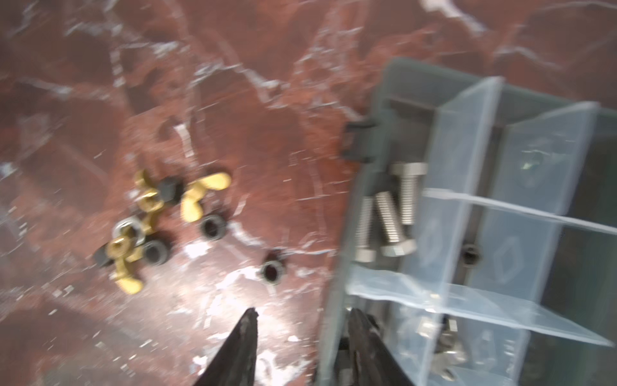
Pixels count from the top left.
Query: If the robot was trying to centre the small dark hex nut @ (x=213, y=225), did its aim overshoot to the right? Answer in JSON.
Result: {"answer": "yes"}
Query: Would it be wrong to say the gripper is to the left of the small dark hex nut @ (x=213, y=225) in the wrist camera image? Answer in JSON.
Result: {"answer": "yes"}
